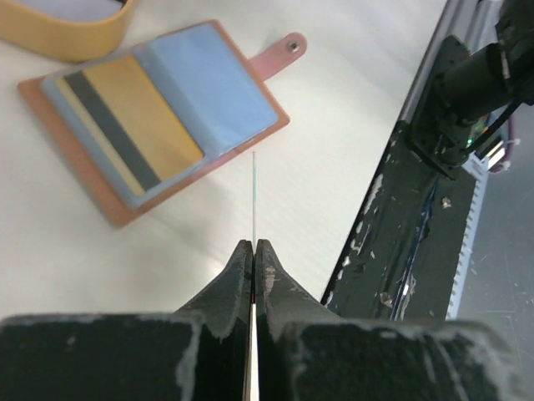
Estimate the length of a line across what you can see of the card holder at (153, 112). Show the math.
True span ≈ 9.9 cm
Opposite edges: (147, 42), (222, 162)
Apparent span = √((222 − 147)² + (162 − 42)²) = 142 px
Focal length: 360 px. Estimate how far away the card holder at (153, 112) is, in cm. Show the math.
Depth = focal length × true span ÷ apparent span = 360 × 9.9 ÷ 142 = 25.1 cm
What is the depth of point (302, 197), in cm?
28.4
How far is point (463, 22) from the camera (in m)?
0.480
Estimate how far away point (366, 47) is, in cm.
37.3
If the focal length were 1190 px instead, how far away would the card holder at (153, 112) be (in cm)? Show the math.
Depth = focal length × true span ÷ apparent span = 1190 × 9.9 ÷ 142 = 83.0 cm
